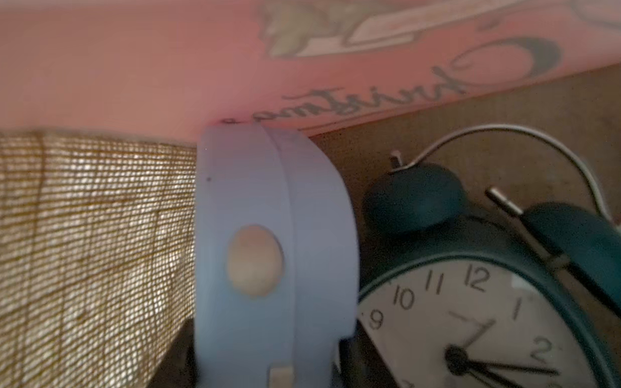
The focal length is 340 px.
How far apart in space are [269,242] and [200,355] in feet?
0.089

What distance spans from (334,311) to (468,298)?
0.052 m

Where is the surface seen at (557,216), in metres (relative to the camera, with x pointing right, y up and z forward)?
(0.071, -0.005, 0.110)

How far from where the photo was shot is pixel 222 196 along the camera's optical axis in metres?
0.076

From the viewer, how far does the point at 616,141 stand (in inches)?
5.41

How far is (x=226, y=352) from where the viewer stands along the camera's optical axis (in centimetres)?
7.6

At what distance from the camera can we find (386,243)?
0.126 meters

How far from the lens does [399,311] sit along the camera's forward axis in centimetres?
12.0

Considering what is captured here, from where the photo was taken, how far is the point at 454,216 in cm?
12.2

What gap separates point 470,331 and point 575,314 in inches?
1.04

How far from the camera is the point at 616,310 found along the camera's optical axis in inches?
4.17

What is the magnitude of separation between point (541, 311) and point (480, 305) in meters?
0.015

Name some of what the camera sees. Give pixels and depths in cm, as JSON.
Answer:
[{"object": "pale blue alarm clock", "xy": [268, 278], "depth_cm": 7.5}, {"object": "teal clock", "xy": [493, 310], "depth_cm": 11.3}]

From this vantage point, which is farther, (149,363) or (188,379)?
(149,363)

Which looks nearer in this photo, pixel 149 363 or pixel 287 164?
pixel 287 164

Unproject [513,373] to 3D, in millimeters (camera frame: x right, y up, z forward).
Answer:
(57, -47, 113)

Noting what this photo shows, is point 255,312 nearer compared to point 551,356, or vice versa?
point 255,312

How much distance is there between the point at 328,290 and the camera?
8.3 centimetres
